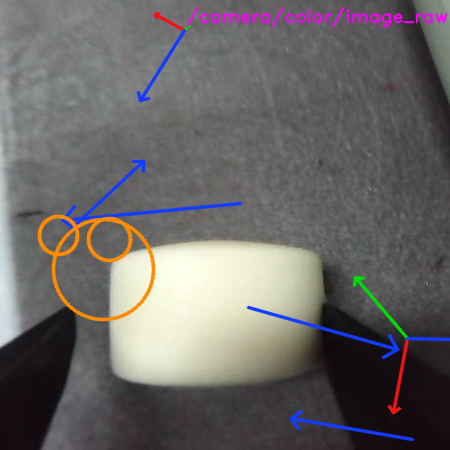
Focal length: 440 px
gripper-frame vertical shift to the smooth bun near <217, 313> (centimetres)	up: 1.3
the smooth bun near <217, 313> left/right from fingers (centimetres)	right: 0.4
